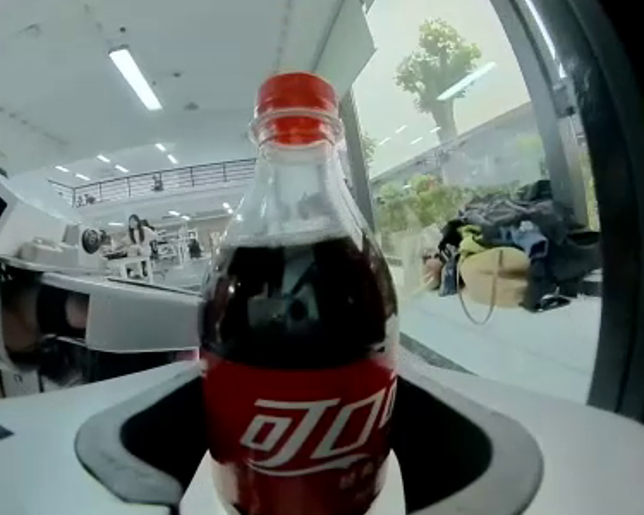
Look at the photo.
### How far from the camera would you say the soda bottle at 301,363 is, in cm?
The camera is 7.0 cm from the soda bottle at 301,363.

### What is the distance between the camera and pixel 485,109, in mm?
Approximately 960 mm.

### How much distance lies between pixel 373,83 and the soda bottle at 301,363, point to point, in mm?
2111 mm or so.

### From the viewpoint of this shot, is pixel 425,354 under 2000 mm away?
Yes.

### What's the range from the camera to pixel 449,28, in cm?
I'd estimate 95.0 cm.

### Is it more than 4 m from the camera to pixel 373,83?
No.

